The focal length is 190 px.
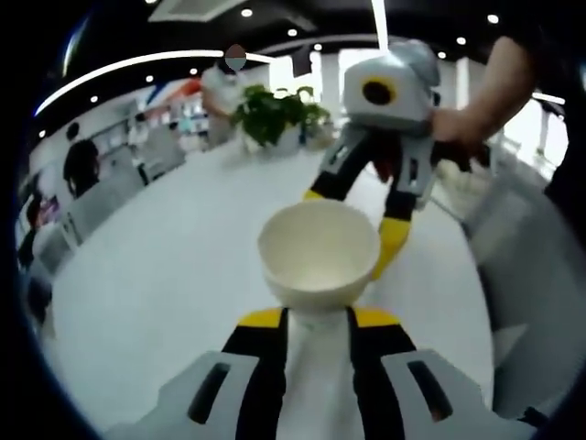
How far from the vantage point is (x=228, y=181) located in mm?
563

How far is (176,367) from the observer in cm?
14.4

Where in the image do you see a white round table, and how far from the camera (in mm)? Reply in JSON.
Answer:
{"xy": [165, 275], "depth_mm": 264}

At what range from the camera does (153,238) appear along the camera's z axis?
35.0cm

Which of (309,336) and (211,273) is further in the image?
(211,273)

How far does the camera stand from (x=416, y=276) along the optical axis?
0.243 meters

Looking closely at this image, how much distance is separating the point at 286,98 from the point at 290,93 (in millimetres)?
44

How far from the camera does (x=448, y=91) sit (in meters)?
3.083

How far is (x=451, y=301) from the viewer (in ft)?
0.655

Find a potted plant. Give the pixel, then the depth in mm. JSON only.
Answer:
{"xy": [275, 117], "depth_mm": 619}

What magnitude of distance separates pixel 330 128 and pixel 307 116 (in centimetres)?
11.4

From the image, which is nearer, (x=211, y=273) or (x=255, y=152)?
(x=211, y=273)

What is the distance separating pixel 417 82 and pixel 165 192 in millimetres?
811

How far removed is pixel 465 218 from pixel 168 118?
5.228m

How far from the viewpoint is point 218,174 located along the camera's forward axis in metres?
0.641

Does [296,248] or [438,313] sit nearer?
[296,248]

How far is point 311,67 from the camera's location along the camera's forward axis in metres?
1.535

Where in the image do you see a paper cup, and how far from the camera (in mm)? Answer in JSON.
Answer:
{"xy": [319, 252], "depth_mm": 140}

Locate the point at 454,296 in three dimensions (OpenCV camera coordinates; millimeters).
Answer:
(194, 97, 204)

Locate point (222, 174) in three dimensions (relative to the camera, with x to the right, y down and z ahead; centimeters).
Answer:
(-32.8, -18.5, 63.1)
